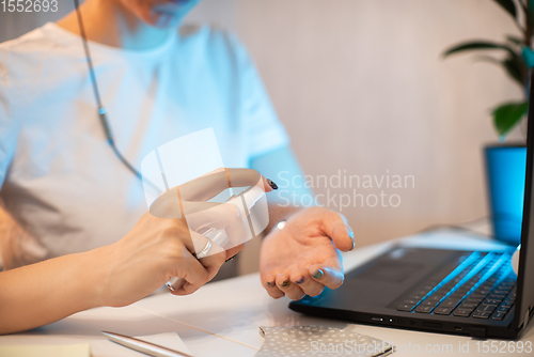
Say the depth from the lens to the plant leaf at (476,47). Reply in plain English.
Estimated at 1.059 m.
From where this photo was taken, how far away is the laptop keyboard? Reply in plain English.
That's 0.596 m.
